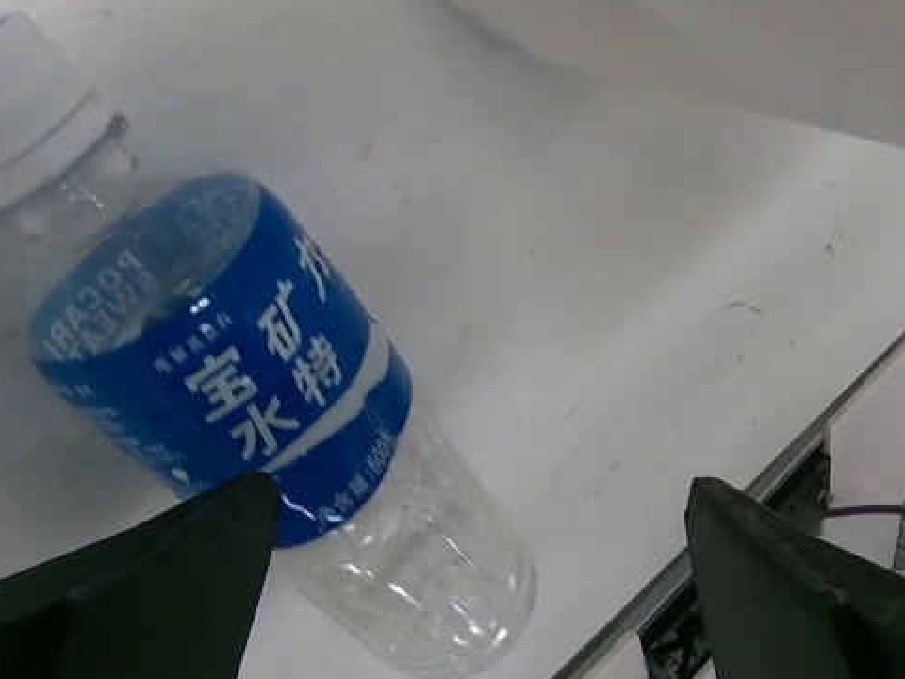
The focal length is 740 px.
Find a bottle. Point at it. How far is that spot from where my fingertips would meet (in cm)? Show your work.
Where the fingertips would meet: at (477, 490), depth ≈ 14.9 cm
Bottle: at (193, 323), depth ≈ 13.7 cm
Ahead = object depth - fingertip depth = 13.7 - 14.9 = -1.2 cm
Right of the fingertips ≈ -5.3 cm
Down from the fingertips ≈ -3.2 cm
Straight-line distance = sqrt(ahead^2 + right^2 + down^2) = sqrt((-1.2)^2 + (-5.3)^2 + (-3.2)^2) = 6.3 cm
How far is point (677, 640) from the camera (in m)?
0.470
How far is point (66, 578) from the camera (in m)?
0.091
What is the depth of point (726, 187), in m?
0.330
